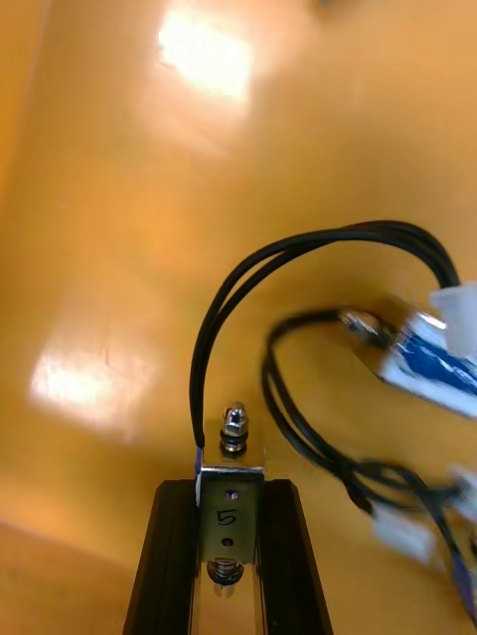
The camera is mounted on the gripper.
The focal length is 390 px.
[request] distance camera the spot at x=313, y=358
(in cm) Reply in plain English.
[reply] The spot at x=313, y=358 is at a depth of 9.7 centimetres.
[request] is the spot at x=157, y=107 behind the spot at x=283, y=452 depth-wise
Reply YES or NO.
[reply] NO.
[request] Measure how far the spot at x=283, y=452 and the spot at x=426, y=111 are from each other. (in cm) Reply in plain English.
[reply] The vector from the spot at x=283, y=452 to the spot at x=426, y=111 has a length of 8.9 centimetres.
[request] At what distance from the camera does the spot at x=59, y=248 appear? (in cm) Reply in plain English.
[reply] The camera sees the spot at x=59, y=248 at a depth of 9.1 centimetres.
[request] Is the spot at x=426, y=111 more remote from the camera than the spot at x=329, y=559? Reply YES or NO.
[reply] NO.
